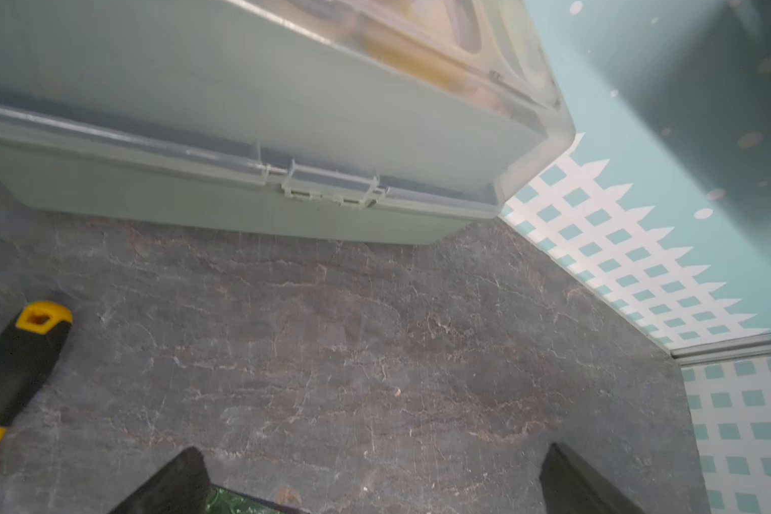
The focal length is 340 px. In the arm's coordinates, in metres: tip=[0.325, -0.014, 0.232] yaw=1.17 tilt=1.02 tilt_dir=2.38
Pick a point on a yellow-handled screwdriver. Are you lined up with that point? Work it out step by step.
Yellow-handled screwdriver: pixel (13, 368)
Going straight down, the gripper lands at: (231, 460)
Gap right in the image ≈ -0.136 m
Gap up in the image ≈ 0.047 m
Image right, in the arm's axes = (cos(yaw), sin(yaw)) = (cos(1.17), sin(1.17)) = (0.390, 0.921)
Image up, in the arm's axes = (-sin(yaw), cos(yaw)) = (-0.921, 0.390)
Move = gap right * image right + gap up * image up = -0.136 * (0.390, 0.921) + 0.047 * (-0.921, 0.390) = (-0.096, -0.107) m
Target = tip + move = (0.325, -0.014) + (-0.096, -0.107) = (0.229, -0.121) m
Distance to move = sqrt((-0.096)^2 + (-0.107)^2) = 0.144 m
Lined up (within 0.02 m)? 0.144 >= 0.02, so no
